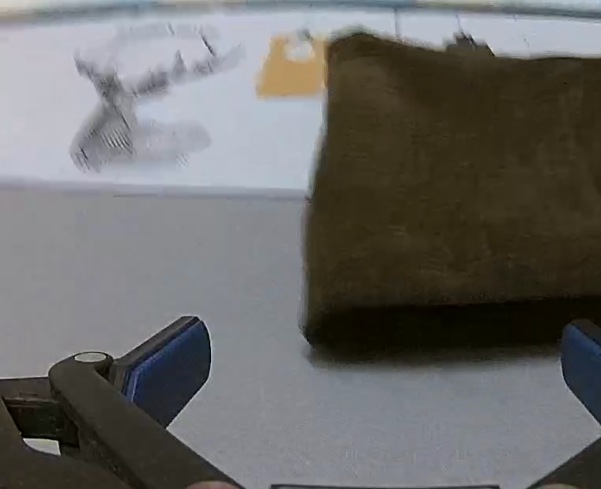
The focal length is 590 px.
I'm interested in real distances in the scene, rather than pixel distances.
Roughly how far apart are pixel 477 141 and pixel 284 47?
278 millimetres

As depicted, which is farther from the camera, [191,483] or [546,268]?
[546,268]

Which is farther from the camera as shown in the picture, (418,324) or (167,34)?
(167,34)

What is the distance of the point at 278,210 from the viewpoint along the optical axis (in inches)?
16.19

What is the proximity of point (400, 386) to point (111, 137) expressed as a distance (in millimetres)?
329

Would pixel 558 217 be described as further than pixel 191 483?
Yes

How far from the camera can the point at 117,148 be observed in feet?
1.565

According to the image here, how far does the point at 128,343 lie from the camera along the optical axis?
340 mm

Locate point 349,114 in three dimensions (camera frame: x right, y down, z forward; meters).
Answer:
(0.033, -0.088, 0.391)

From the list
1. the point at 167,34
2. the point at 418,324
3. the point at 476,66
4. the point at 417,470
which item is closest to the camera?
the point at 417,470

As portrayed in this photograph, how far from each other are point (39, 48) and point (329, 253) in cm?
51.2

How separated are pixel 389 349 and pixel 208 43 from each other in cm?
41.2

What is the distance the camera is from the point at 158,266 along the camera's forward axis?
1.255ft

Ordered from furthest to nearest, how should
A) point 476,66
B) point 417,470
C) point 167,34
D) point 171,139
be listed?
1. point 167,34
2. point 171,139
3. point 476,66
4. point 417,470

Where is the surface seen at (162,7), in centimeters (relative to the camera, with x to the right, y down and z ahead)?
(-17.7, -28.4, 67.2)

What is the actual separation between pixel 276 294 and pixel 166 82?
0.284 m

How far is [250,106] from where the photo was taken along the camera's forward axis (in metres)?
0.505

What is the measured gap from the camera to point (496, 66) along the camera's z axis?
0.404m

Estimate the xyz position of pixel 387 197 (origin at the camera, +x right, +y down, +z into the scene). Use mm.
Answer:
(50, -27, 336)

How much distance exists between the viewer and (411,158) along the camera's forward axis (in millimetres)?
362

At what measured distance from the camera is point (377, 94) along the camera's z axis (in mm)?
402

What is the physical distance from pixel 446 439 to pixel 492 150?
0.185 metres

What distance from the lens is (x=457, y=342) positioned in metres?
0.321
